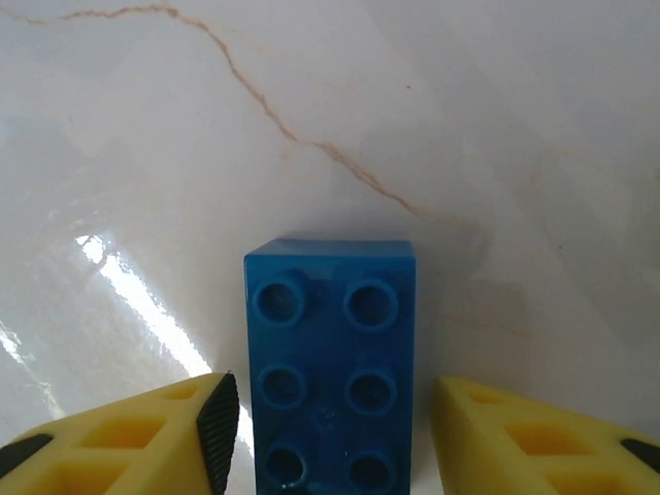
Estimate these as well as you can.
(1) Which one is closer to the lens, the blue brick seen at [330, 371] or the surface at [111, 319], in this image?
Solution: blue brick seen at [330, 371]
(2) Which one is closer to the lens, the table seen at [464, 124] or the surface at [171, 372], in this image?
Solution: table seen at [464, 124]
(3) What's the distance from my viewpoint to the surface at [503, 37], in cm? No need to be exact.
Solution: 8
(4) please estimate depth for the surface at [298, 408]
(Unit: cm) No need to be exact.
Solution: 8
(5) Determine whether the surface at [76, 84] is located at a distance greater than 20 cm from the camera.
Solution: No.
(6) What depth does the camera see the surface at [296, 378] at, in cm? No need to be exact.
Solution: 8
